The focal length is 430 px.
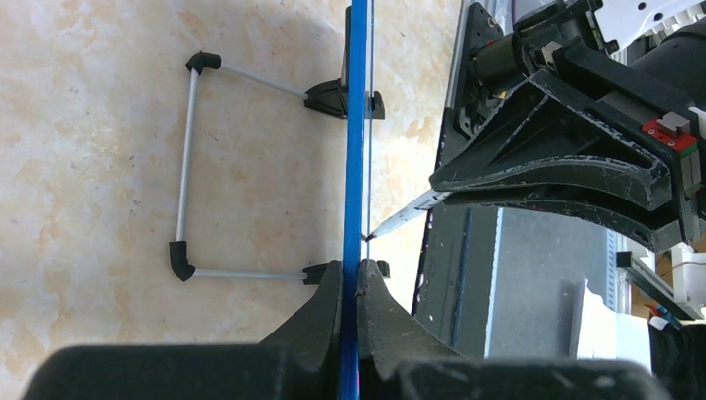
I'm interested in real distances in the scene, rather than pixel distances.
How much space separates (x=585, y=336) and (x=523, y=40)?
436 mm

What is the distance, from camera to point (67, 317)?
23.1cm

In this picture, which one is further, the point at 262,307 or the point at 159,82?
the point at 262,307

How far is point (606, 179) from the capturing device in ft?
0.61

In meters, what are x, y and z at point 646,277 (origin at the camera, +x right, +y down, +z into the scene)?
(0.573, 0.151, 0.826)

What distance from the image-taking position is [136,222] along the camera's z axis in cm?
26.3

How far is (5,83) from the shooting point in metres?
0.23

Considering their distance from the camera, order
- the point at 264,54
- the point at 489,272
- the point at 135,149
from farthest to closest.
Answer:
1. the point at 489,272
2. the point at 264,54
3. the point at 135,149

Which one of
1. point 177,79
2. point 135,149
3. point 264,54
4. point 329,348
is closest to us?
point 329,348

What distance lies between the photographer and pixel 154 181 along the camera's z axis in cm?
27.4

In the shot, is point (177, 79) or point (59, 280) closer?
point (59, 280)

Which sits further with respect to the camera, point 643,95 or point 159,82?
point 159,82

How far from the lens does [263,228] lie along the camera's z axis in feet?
1.05

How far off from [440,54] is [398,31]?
7.5 cm

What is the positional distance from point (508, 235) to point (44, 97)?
1.612 feet

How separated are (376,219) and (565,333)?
394 mm

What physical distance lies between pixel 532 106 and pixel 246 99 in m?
0.20

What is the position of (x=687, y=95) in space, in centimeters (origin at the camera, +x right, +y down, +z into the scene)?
(13.1, -4.1, 16.7)

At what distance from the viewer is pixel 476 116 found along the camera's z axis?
52.8 cm

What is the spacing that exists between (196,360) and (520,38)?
519 millimetres

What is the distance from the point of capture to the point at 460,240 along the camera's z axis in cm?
47.9

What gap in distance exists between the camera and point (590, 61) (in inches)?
8.13

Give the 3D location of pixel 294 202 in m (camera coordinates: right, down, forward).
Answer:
(-0.046, 0.003, 0.343)
